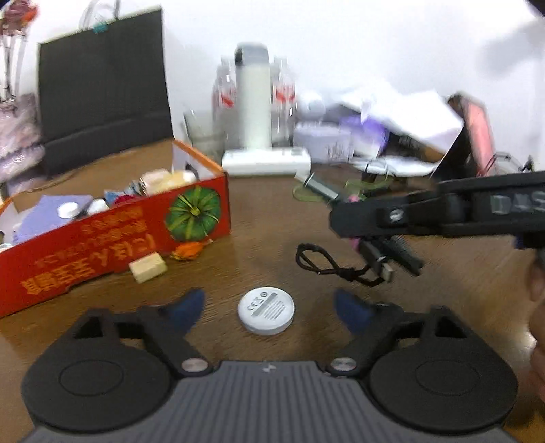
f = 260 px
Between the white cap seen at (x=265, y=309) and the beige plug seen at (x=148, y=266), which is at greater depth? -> The beige plug.
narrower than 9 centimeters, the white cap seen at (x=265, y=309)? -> Yes.
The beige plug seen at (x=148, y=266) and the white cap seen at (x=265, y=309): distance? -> 116 millimeters.
